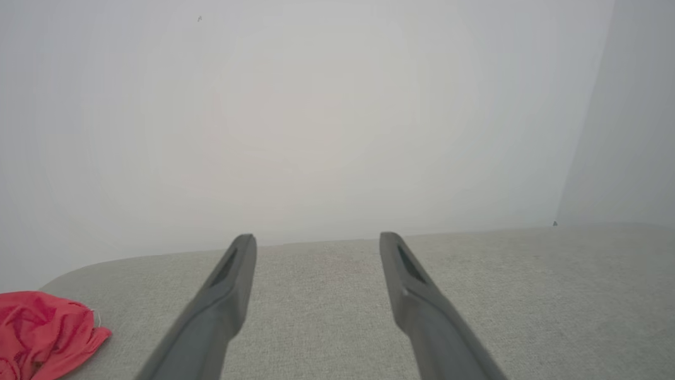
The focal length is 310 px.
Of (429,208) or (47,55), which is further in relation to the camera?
(429,208)

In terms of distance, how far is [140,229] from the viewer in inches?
22.28

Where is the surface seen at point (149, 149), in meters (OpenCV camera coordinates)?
(-0.329, -0.070, 0.521)

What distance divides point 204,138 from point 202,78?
101mm

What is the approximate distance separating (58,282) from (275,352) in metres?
0.357

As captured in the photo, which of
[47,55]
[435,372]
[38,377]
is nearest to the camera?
[435,372]

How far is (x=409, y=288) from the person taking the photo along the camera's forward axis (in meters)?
0.081

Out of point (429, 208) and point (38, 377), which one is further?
point (429, 208)

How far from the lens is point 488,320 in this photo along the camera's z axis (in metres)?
0.282

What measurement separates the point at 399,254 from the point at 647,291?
0.374 meters

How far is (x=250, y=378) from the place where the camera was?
242 millimetres

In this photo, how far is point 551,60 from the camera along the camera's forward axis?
24.73 inches

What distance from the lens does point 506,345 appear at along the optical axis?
25.8cm

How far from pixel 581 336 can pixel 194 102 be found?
1.907 ft

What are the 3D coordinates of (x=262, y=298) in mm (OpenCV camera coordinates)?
(-80, 115, 324)

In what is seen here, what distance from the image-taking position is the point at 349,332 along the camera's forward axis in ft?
0.907

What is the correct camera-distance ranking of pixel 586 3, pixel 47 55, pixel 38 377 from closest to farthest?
pixel 38 377 → pixel 47 55 → pixel 586 3

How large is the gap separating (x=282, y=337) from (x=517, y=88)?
0.641m

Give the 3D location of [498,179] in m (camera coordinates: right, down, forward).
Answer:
(0.355, -0.023, 0.696)

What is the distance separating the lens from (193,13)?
1.524 ft

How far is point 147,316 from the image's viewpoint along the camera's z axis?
311 mm

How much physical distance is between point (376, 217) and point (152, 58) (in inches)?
19.75

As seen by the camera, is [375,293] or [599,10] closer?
[375,293]
